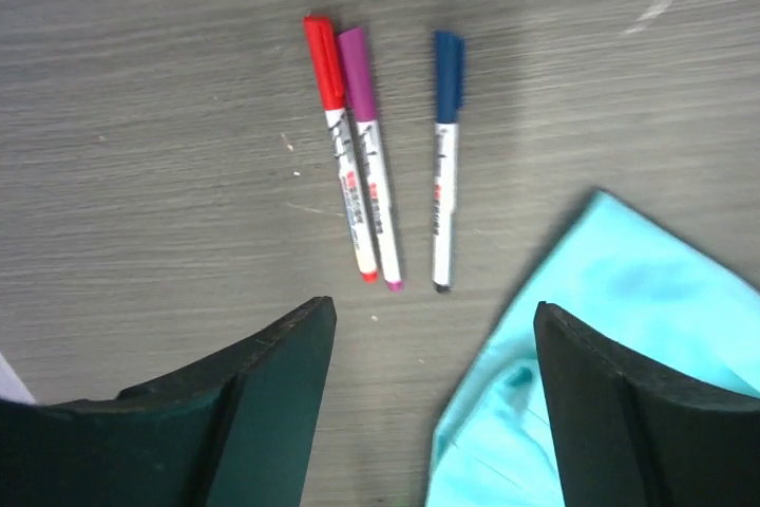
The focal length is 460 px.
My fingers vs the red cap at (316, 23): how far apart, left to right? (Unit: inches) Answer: Approximately 2.1 in left.
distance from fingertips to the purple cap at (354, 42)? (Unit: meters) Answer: Approximately 0.135 m.
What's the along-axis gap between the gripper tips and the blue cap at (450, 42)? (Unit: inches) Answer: It's 4.9 in.
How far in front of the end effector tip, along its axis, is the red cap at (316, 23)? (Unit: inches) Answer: 5.1 in forward.
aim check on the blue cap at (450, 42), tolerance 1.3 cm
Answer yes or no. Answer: No.
